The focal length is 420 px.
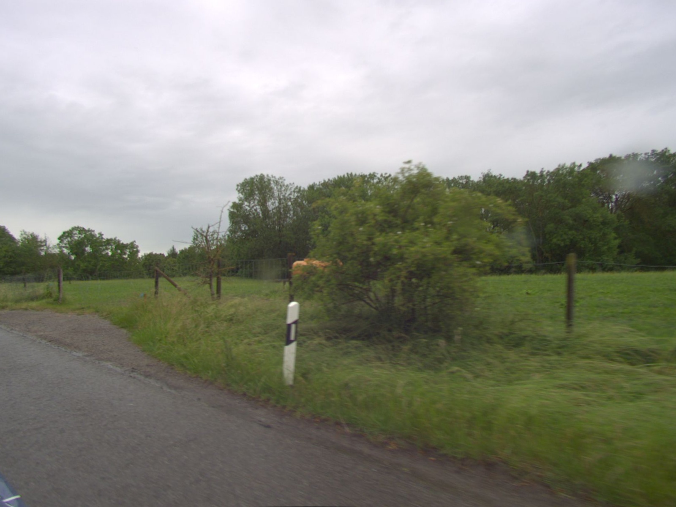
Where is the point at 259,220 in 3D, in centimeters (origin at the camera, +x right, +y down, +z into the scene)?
(-1465, -587, 7710)

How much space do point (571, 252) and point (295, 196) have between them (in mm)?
74589

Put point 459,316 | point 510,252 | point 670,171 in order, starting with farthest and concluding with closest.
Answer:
point 670,171
point 459,316
point 510,252

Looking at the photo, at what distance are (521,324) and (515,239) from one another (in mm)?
1187

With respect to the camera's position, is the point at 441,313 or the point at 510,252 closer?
the point at 510,252

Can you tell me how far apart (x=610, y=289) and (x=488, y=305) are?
38.4ft

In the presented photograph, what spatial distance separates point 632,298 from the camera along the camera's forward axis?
11970mm

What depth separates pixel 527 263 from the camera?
552 cm

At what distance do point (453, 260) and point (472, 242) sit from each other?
0.43 metres

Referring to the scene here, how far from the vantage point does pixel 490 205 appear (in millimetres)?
5742

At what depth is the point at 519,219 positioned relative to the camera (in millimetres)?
5616

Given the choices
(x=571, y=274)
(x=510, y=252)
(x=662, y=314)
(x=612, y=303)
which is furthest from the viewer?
(x=612, y=303)

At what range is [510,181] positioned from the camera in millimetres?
64842

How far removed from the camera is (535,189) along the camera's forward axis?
212 feet

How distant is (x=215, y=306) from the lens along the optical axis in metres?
7.63

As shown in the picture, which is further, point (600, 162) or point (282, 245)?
point (600, 162)

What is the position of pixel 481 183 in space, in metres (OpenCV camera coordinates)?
(25.11, -12.07, 76.08)

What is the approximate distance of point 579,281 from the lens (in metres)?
5.01

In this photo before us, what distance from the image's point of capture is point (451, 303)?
568cm

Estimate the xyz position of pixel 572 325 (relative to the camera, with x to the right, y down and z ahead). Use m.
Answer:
(2.77, 0.82, 5.18)

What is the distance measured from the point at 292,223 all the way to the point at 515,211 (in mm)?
66628

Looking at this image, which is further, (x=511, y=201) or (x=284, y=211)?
(x=284, y=211)

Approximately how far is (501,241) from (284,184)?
71.0 meters
